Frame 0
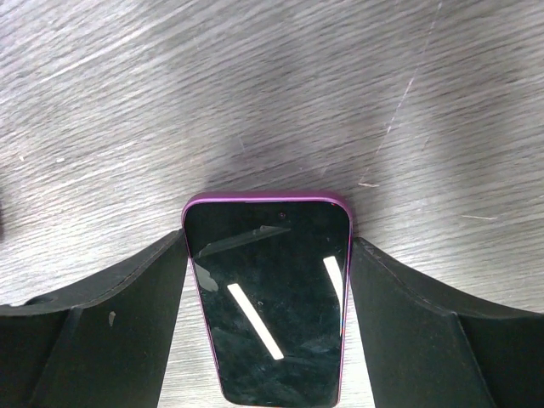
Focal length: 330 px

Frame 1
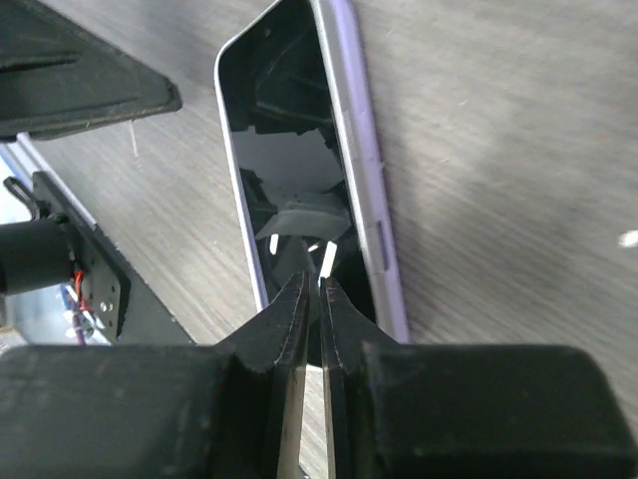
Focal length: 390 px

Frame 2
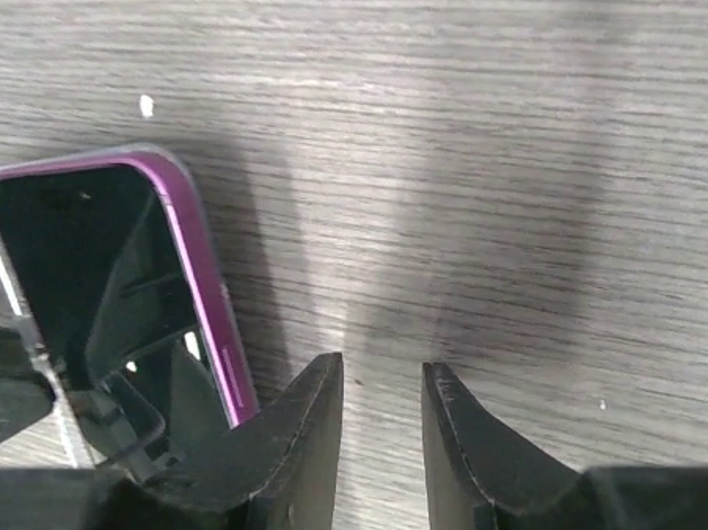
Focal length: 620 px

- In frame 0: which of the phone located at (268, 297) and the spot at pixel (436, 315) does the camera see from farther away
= phone located at (268, 297)
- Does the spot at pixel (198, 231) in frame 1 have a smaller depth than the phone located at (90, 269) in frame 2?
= no
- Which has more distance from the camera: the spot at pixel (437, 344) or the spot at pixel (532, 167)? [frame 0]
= spot at pixel (532, 167)
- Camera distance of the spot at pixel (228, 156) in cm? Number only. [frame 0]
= 14.2
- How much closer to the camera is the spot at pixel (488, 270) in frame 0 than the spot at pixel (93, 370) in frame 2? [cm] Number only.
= 3.3
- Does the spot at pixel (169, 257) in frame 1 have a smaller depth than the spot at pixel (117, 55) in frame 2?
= no
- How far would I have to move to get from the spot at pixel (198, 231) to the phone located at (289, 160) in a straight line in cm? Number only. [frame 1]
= 10.1
